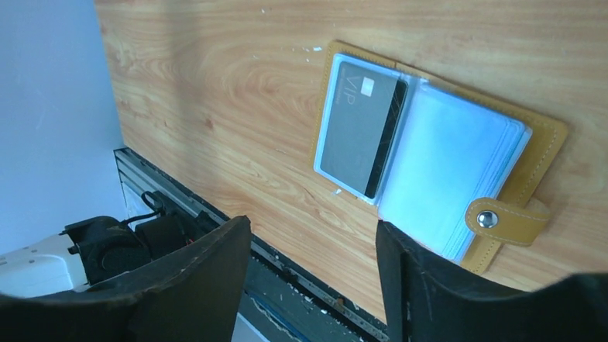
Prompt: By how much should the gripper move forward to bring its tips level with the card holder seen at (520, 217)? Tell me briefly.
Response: Still 10 mm.

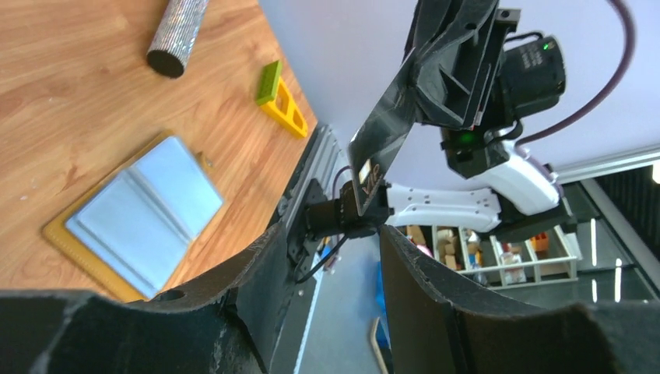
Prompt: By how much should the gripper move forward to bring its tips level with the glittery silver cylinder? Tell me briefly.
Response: Still 250 mm.

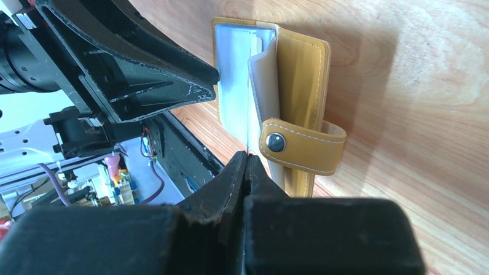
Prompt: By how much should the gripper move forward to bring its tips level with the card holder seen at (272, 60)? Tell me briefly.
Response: Still 47 mm.

